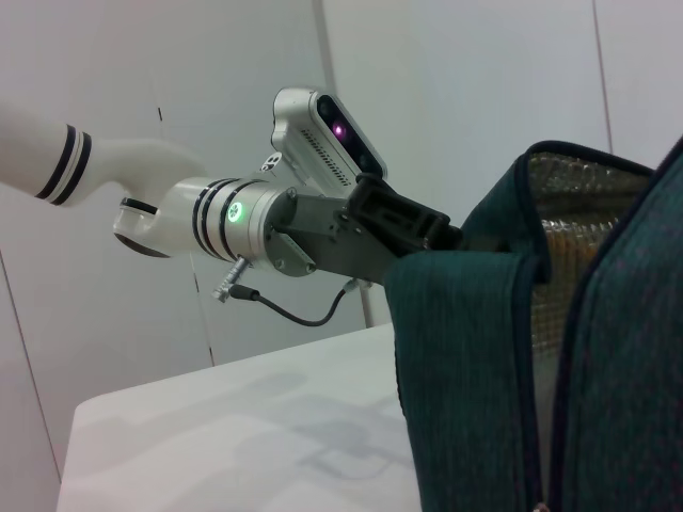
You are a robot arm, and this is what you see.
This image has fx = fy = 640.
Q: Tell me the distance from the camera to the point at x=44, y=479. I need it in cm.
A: 144
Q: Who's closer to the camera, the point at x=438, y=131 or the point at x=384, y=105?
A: point at x=438, y=131
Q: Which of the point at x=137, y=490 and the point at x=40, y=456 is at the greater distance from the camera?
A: point at x=40, y=456
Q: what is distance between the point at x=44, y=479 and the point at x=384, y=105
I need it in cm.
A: 110
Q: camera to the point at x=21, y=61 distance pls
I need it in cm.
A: 132
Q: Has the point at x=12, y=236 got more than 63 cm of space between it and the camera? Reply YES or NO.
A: YES.
